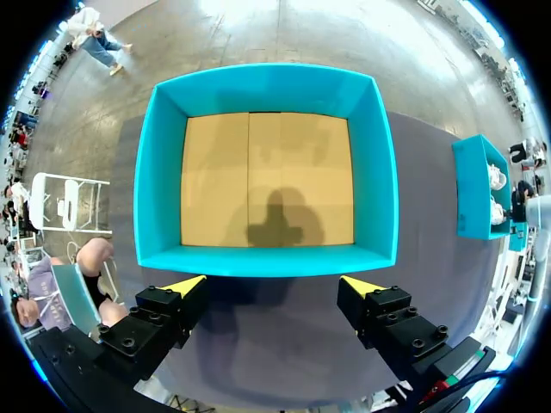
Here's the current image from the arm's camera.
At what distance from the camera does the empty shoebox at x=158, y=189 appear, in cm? 27 cm
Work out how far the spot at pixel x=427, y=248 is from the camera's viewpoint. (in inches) 14 in
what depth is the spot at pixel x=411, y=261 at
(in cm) 35 cm
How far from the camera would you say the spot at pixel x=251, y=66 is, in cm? 21 cm
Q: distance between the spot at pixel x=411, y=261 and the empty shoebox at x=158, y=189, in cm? 57 cm
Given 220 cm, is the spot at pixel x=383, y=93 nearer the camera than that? Yep
